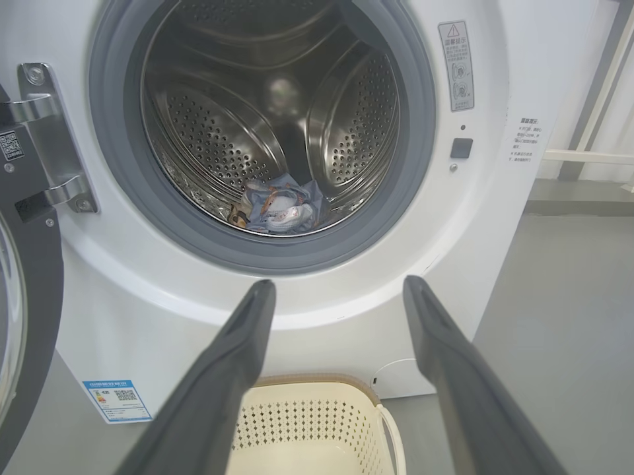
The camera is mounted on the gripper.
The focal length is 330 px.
depth at the point at (467, 44): 276 mm.
nearest to cam (the clothes at (282, 208)|the washing machine door at (37, 290)): The washing machine door.
the point at (443, 117) depth from viewpoint: 313 mm.
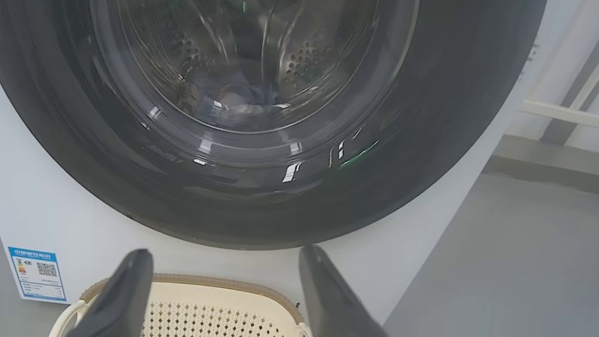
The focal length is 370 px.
depth at the point at (290, 29): 378 mm.
nearest to cam (the point at (525, 228)|the point at (578, 68)): The point at (525, 228).
the point at (166, 203) depth from viewpoint: 385 mm.
